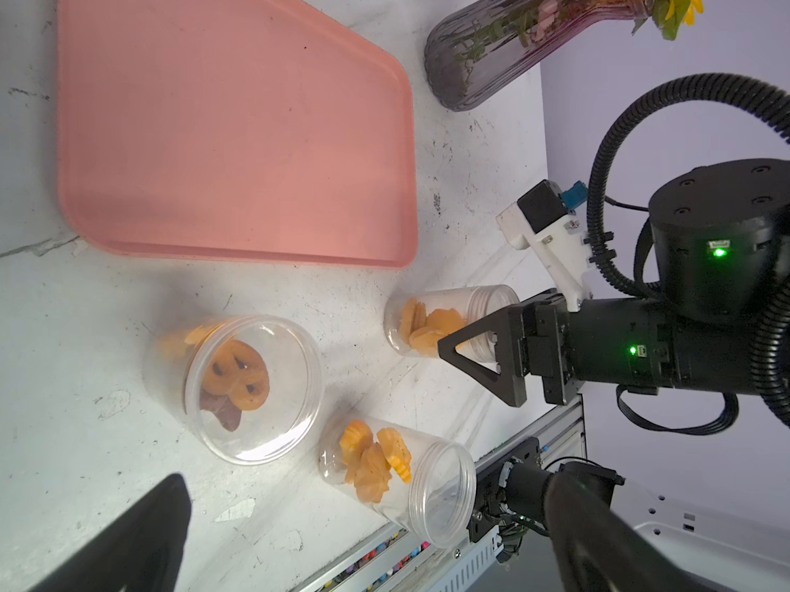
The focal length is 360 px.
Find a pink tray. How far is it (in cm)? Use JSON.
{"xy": [235, 114], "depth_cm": 28.3}
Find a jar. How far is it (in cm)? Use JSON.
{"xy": [400, 470], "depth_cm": 26.5}
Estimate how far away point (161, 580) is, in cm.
8.0
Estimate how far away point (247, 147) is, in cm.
28.8
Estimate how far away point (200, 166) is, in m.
0.264
